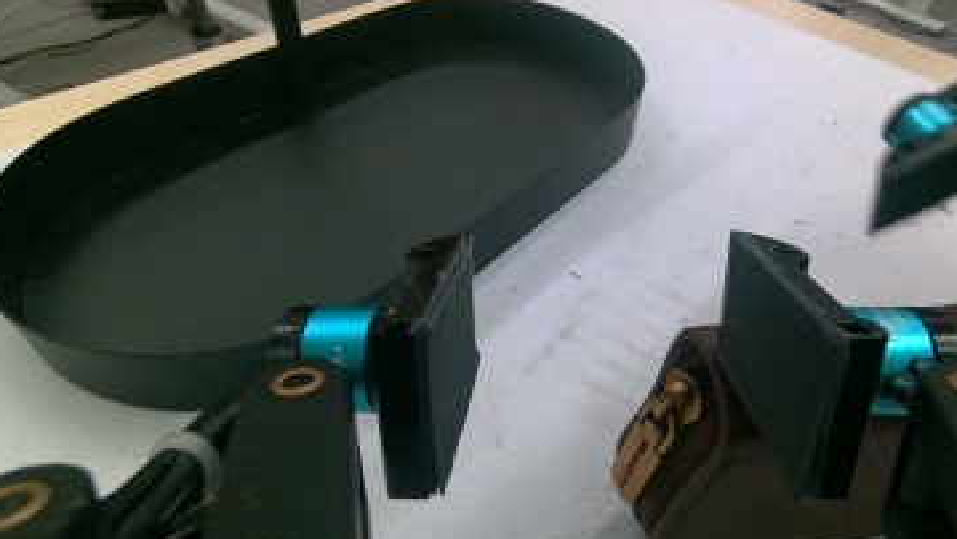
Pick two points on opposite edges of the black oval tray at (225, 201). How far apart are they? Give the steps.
Real size ≈ 29.6 cm
Opposite edges: (17, 326), (602, 30)
Size in the image = √((602 - 17)² + (326 - 30)²) = 656 px
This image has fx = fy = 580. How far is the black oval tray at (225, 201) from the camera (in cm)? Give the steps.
Depth = focal length × real size / size in the image = 580 × 29.6 / 656 = 26.2 cm
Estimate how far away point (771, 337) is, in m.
0.090
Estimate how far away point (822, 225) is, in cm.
27.5
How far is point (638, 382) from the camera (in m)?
0.203
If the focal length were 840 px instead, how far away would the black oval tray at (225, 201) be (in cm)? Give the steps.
Depth = focal length × real size / size in the image = 840 × 29.6 / 656 = 37.9 cm
